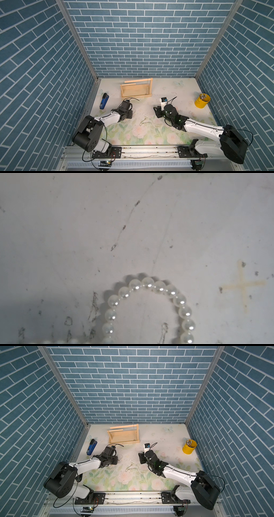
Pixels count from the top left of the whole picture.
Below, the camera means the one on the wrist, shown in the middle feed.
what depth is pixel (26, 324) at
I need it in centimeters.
8.7

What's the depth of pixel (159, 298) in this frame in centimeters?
11.1

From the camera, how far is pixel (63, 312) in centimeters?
9.4

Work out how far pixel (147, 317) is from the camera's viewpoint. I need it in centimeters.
10.6

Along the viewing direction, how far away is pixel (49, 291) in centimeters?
9.4

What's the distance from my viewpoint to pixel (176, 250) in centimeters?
12.0

